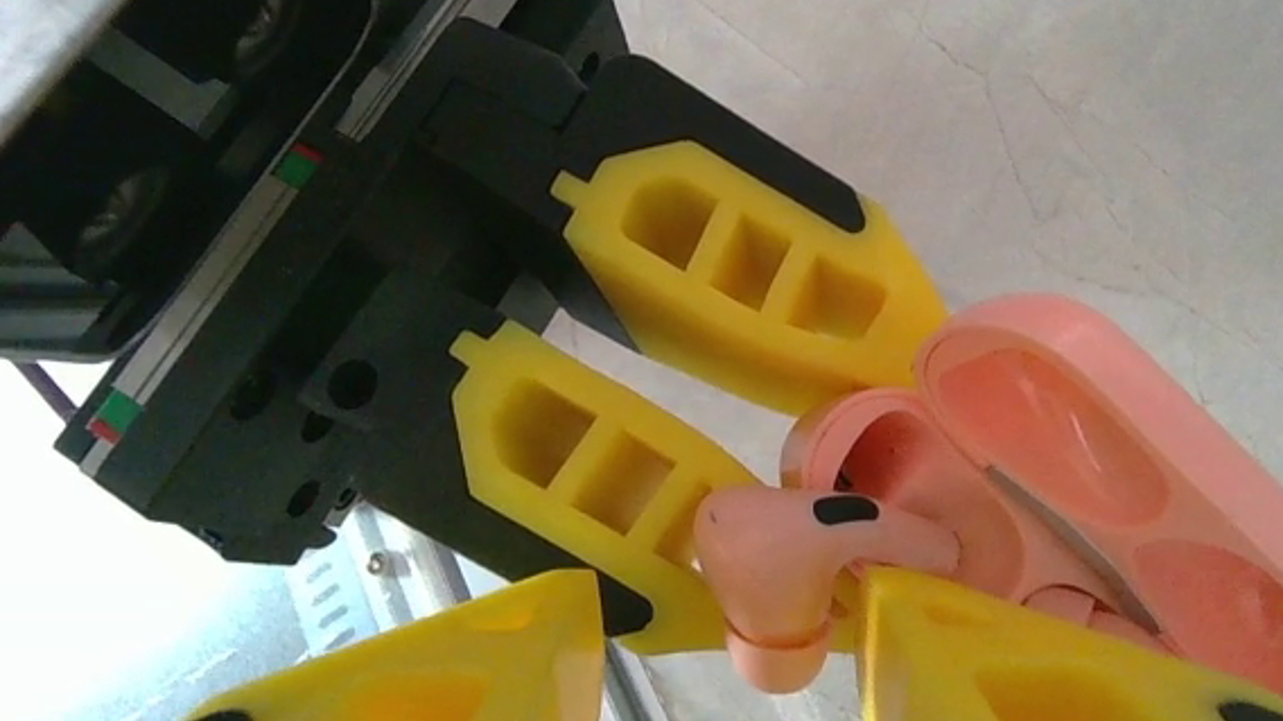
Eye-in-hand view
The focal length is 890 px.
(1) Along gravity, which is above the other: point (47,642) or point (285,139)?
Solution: point (285,139)
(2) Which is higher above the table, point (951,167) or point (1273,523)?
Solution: point (1273,523)
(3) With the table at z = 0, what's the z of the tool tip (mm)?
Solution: 239 mm
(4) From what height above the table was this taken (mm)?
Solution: 331 mm
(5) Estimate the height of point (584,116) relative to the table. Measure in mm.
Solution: 243 mm
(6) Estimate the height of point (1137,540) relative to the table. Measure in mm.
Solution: 224 mm
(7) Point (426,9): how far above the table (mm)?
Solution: 247 mm
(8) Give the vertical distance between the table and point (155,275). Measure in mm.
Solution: 262 mm
